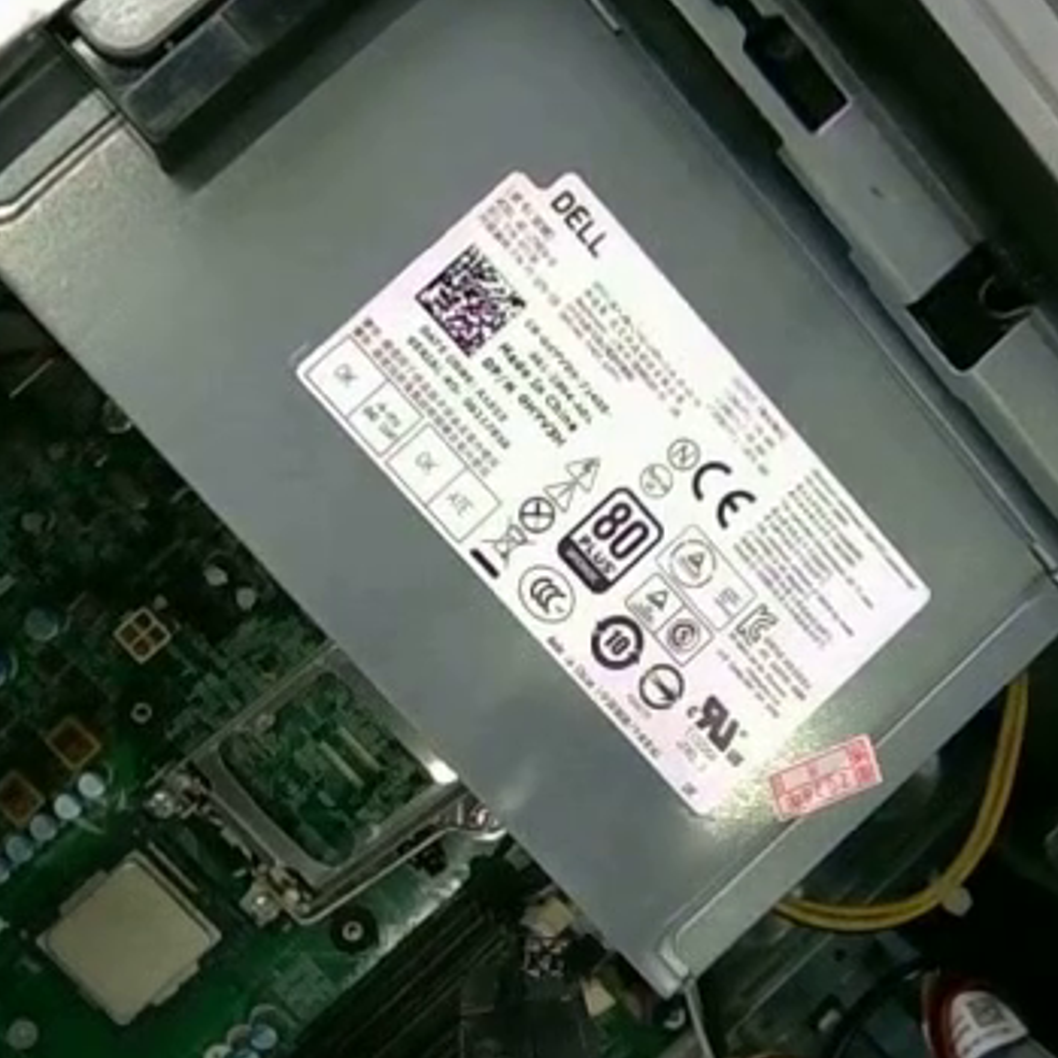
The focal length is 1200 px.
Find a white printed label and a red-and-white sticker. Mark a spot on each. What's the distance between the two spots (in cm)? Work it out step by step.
White printed label: pixel (538, 386), depth ~ 15.0 cm
Red-and-white sticker: pixel (820, 780), depth ~ 15.8 cm
Gap in the image plane ~ 6.4 cm
Depth gap = 15.8 - 15.0 = 0.8 cm
Distance = sqrt(gap in the image plane**2 + depth gap**2) = sqrt(6.4**2 + 0.8**2) = 6.4 cm
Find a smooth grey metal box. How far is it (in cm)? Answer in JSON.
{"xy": [186, 286], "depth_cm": 14.4}
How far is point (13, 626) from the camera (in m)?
0.281
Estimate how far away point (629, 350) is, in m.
0.151
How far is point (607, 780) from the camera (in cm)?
15.4
